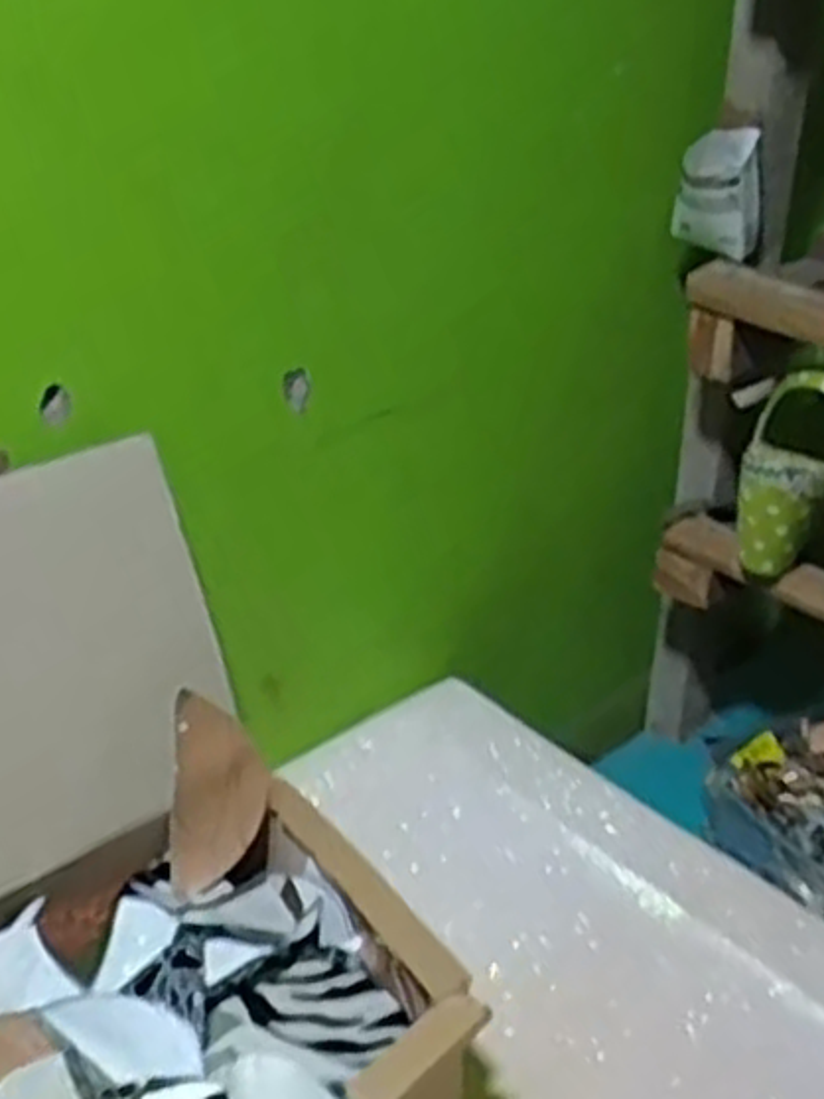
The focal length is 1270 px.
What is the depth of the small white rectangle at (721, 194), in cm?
87.3
